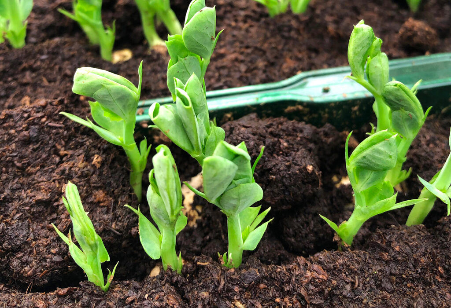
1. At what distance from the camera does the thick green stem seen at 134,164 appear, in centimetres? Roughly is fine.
Roughly 23 centimetres.
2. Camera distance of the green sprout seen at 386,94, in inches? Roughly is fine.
Roughly 8 inches.
